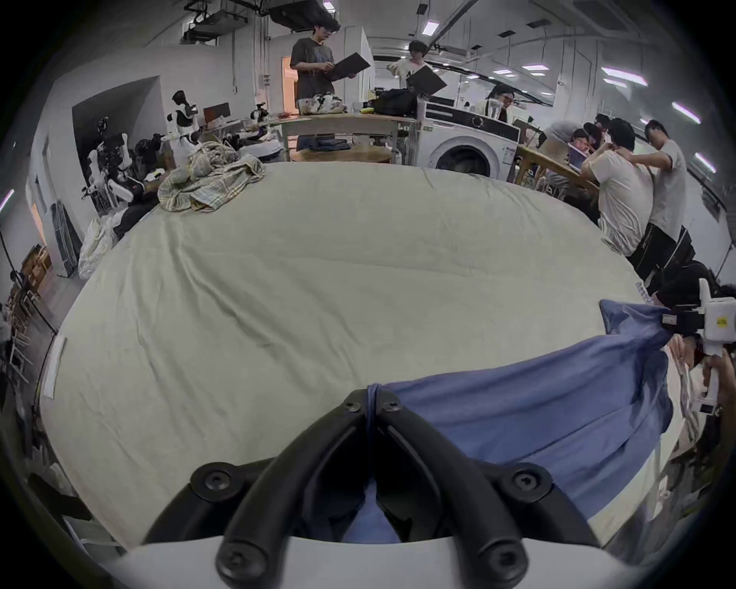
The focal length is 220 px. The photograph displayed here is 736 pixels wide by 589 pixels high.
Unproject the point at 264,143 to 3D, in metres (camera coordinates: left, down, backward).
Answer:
(1.606, -2.341, -2.590)

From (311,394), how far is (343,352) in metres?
0.055

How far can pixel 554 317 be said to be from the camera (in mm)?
264

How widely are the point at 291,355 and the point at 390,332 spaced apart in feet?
0.360

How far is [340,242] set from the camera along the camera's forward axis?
0.345 meters

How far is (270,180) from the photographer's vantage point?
1.845 ft

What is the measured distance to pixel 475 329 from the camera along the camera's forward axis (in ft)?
0.809

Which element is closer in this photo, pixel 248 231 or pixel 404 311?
pixel 404 311

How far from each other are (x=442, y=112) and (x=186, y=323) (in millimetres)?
1313

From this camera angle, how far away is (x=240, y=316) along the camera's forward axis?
9.39 inches

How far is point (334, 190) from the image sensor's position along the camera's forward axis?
0.504m

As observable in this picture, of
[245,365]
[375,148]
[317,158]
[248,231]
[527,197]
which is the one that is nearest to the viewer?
[245,365]

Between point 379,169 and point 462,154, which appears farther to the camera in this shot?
point 462,154

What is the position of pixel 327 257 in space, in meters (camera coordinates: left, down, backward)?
(0.061, -0.057, -0.321)

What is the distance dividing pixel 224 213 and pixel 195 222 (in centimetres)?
7.7

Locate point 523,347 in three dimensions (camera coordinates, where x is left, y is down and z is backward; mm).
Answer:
(-199, 68, -229)

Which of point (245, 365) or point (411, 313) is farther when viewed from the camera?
point (411, 313)

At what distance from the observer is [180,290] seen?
25.7cm

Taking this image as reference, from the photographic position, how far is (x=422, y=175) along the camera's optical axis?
0.653 m

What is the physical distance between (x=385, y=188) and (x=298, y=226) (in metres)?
0.275

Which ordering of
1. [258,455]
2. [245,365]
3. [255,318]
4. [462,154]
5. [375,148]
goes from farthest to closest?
[375,148], [462,154], [255,318], [245,365], [258,455]

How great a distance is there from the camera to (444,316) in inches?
10.14

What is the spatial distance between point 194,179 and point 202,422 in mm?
704
